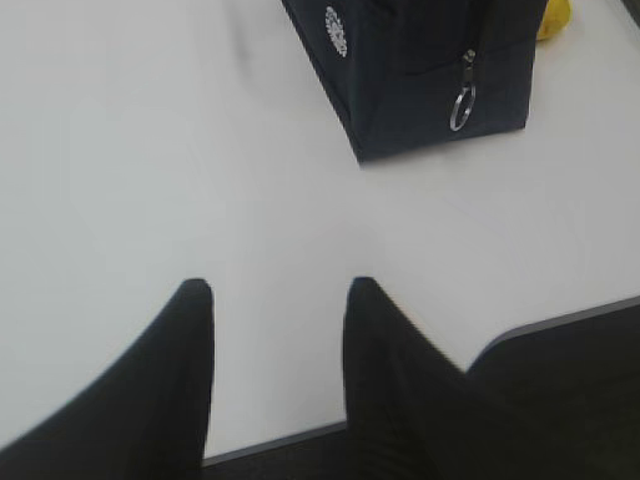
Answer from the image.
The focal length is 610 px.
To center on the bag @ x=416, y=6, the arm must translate right.
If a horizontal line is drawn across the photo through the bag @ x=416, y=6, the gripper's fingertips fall below it.
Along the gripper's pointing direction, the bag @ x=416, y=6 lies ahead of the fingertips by 23.2cm.
